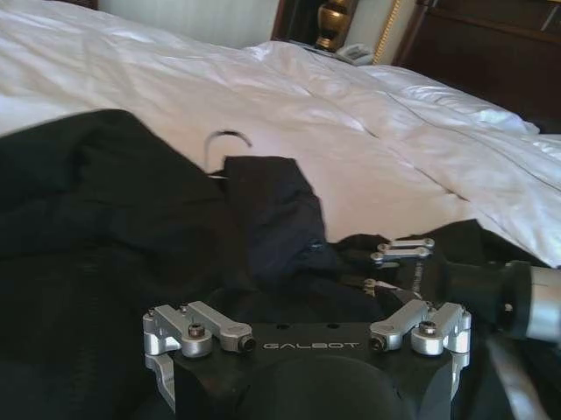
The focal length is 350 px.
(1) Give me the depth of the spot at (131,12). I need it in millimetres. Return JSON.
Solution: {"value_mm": 2880}
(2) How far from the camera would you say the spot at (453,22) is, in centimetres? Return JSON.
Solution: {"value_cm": 179.2}
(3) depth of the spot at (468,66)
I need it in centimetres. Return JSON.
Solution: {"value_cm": 174.0}
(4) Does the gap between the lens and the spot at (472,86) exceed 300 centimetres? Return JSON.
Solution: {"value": false}
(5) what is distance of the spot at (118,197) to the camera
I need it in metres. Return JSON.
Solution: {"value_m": 0.249}
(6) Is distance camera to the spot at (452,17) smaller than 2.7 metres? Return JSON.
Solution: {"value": true}
